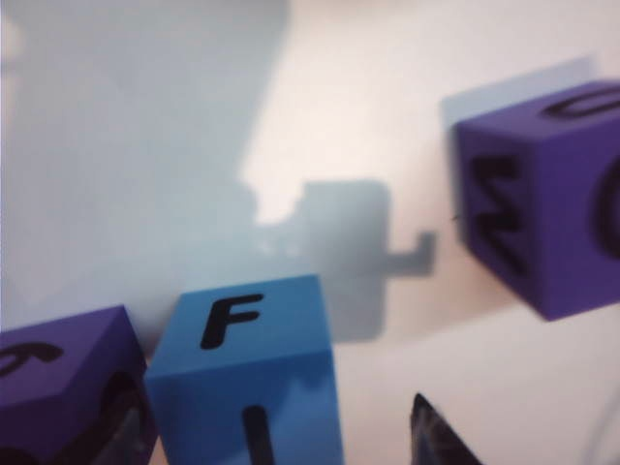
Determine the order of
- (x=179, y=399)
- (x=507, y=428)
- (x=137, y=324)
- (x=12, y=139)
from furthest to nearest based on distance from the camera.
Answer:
1. (x=507, y=428)
2. (x=137, y=324)
3. (x=12, y=139)
4. (x=179, y=399)

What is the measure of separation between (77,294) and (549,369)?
191mm

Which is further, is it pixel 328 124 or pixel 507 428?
pixel 507 428

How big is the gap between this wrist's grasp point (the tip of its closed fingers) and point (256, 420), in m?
0.032

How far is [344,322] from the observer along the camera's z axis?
6.77 inches

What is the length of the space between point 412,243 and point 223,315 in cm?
7.2

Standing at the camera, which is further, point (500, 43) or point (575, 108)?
point (500, 43)

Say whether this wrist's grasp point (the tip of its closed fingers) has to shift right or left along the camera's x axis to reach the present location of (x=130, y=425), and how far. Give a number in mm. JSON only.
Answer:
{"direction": "left", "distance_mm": 29}

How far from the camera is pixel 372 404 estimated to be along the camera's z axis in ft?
0.611

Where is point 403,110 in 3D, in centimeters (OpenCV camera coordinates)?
(2.8, -4.1, 14.6)

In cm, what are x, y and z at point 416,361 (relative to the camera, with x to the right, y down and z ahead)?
(4.0, 5.3, 18.1)

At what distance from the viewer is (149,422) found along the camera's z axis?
159 mm

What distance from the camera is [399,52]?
140mm

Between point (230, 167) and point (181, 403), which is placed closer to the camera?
point (181, 403)

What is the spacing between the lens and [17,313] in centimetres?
15.9

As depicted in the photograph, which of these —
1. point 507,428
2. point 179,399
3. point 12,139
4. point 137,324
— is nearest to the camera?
point 179,399

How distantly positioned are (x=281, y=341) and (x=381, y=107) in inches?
3.20

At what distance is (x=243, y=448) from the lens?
125mm

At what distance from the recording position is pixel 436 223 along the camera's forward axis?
16.1cm

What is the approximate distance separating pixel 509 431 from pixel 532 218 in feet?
0.428

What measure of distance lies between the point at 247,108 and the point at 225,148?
0.050ft

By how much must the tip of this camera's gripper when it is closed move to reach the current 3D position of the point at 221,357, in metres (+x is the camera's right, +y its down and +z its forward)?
(-0.017, -0.004, 0.024)

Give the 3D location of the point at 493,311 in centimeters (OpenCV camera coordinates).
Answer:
(7.0, 3.1, 17.6)

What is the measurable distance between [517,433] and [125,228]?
18.7 centimetres

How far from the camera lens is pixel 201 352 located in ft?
0.402

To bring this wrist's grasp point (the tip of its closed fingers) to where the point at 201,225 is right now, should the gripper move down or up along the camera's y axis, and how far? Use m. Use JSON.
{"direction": "up", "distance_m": 0.041}

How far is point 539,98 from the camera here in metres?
0.147
